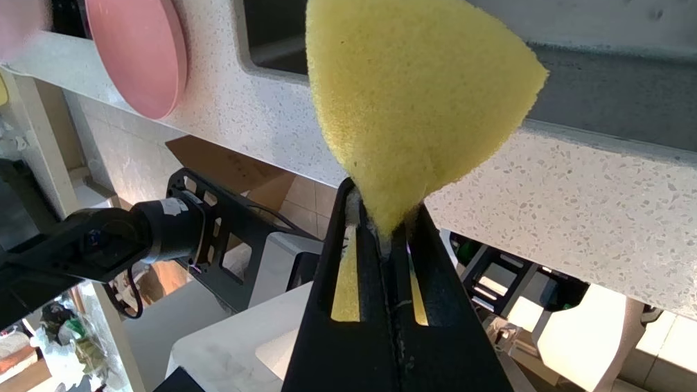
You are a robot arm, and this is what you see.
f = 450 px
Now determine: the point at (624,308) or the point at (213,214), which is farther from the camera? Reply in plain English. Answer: The point at (624,308) sits farther back.
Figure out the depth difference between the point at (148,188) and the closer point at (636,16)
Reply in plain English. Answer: Roughly 2417 mm.
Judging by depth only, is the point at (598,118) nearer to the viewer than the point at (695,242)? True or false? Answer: False.
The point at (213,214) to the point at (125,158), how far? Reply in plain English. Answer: 2656 mm or so.
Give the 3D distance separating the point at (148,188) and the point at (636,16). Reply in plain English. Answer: My estimate is 2877 mm.
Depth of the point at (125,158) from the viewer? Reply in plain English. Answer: Depth: 2937 mm.
